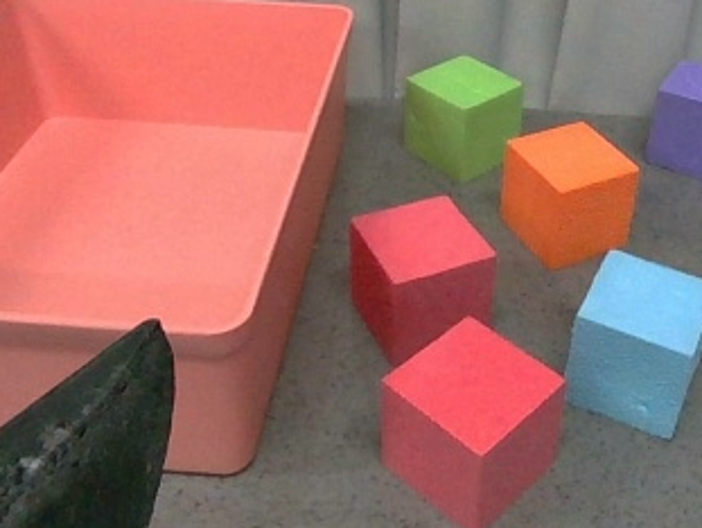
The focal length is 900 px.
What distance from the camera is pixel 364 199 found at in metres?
0.617

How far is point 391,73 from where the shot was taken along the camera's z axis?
716 millimetres

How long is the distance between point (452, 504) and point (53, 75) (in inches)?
17.75

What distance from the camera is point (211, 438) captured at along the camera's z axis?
1.363 ft

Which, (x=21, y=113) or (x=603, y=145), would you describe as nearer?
(x=603, y=145)

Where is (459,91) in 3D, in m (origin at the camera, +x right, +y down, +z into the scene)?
(0.074, -0.118, 0.607)

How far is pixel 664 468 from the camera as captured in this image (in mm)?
430

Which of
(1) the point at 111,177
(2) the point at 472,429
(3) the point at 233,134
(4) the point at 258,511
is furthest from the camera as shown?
(3) the point at 233,134

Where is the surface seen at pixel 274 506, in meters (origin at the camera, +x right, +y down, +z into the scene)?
(-0.033, 0.109, 0.424)

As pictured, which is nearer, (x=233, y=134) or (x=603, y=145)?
(x=603, y=145)

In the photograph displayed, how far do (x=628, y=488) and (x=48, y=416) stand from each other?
15.08 inches

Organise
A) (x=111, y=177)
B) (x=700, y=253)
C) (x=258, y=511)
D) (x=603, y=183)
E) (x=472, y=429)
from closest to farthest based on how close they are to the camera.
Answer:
1. (x=472, y=429)
2. (x=258, y=511)
3. (x=603, y=183)
4. (x=700, y=253)
5. (x=111, y=177)

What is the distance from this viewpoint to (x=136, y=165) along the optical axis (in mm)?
647

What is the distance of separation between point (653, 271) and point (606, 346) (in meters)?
0.055

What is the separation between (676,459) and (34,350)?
29.7 centimetres

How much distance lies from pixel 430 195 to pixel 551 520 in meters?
0.268

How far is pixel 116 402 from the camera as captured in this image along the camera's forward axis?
89mm

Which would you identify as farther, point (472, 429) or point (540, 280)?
point (540, 280)

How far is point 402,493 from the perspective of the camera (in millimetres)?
427

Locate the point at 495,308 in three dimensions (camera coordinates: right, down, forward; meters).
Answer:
(0.085, 0.025, 0.526)

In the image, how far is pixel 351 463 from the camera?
441 millimetres

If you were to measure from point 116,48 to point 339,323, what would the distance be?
0.927ft

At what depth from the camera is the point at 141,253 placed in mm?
571
